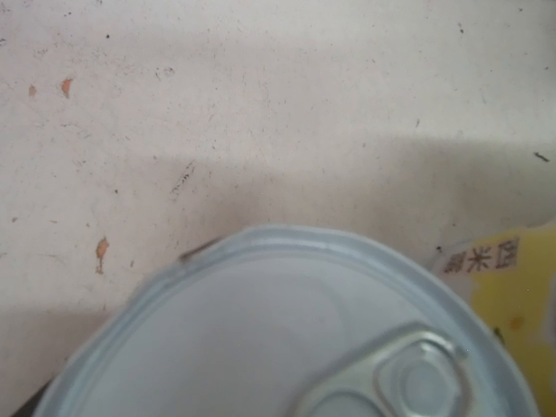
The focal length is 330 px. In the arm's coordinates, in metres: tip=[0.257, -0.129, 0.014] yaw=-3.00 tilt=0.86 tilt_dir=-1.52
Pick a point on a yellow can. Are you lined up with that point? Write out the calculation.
Yellow can: pixel (534, 310)
Where the gripper would land if lowered straight down: (244, 368)
Offset right in the picture ≈ 0.053 m
Offset up in the picture ≈ 0.013 m
Picture right, in the arm's axes = (cos(yaw), sin(yaw)) = (cos(-3.00), sin(-3.00)) = (-0.990, -0.141)
Picture up, in the arm's axes = (-sin(yaw), cos(yaw)) = (0.141, -0.990)
Move = offset right · picture right + offset up · picture up = 0.053 · (-0.990, -0.141) + 0.013 · (0.141, -0.990) = (-0.051, -0.020) m
New position = tip + move = (0.257, -0.129) + (-0.051, -0.020) = (0.206, -0.149) m
Distance to move = √((-0.051)² + (-0.020)²) = 0.055 m
Lined up (within 0.02 m)? 0.055 ≥ 0.02, so no
